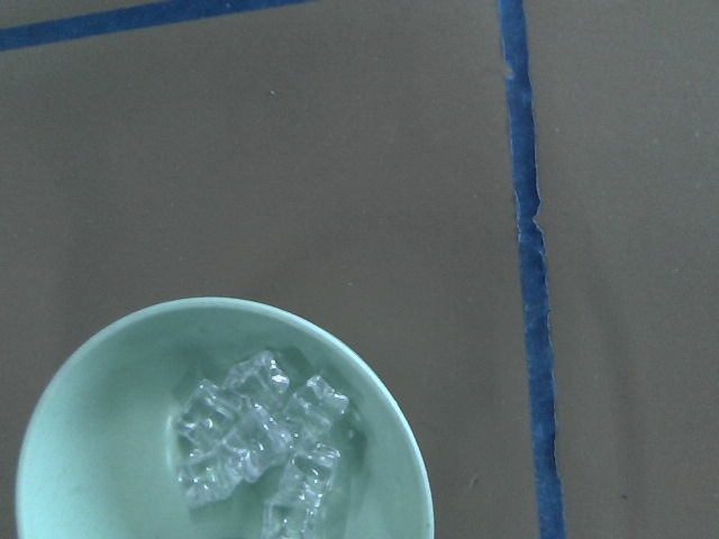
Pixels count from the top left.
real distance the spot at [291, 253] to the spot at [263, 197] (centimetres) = 2.6
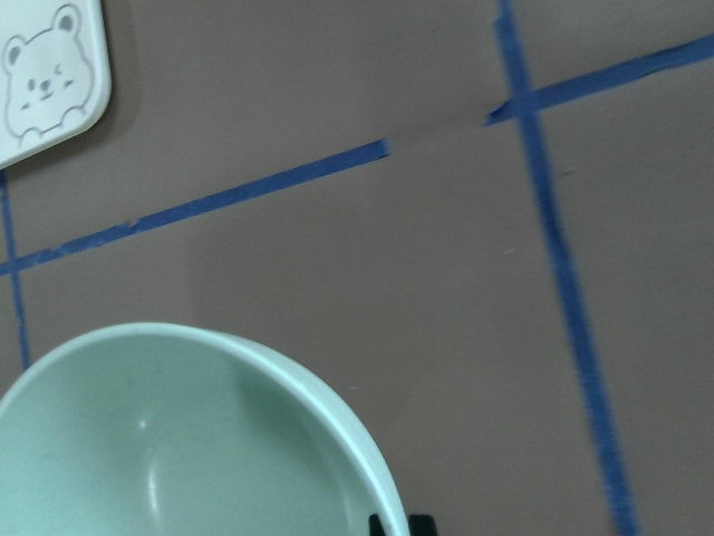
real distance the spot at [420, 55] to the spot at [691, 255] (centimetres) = 15.9
